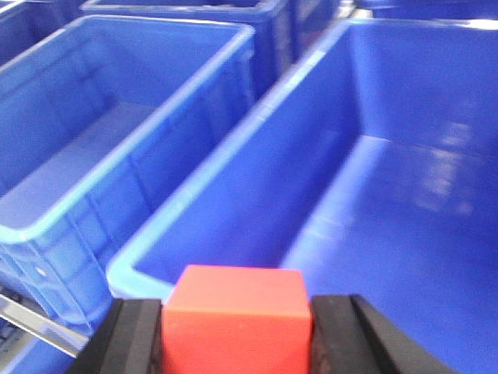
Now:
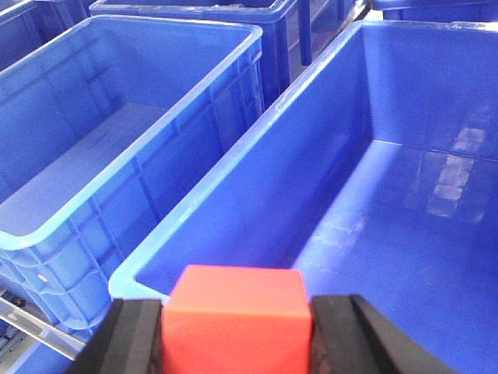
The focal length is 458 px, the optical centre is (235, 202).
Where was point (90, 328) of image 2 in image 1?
[88, 323]
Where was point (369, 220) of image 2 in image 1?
[360, 214]
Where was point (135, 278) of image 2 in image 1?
[133, 269]
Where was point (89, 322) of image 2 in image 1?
[87, 315]
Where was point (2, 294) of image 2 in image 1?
[0, 290]
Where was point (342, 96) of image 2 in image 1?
[332, 92]
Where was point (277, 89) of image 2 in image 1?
[268, 87]
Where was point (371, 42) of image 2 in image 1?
[359, 40]
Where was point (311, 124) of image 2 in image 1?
[301, 120]
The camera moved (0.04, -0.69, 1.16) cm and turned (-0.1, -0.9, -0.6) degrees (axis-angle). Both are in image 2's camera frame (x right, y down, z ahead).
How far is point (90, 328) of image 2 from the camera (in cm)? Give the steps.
Match in image 1: (88, 323)
Lens distortion: small
Corrected for the turn = (88, 323) rotated by (0.1, 0.9, 0.6) degrees = (95, 320)
Disparity in y = 320 - 328 = -8 px, too small to triangulate
Depth: about 47.3 cm
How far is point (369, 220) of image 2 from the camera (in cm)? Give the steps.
Match in image 1: (360, 214)
Lens distortion: small
Corrected for the turn = (360, 214) rotated by (0.1, 0.9, 0.6) degrees = (368, 215)
Disparity in y = 215 - 220 = -5 px, too small to triangulate
Depth: about 54.7 cm
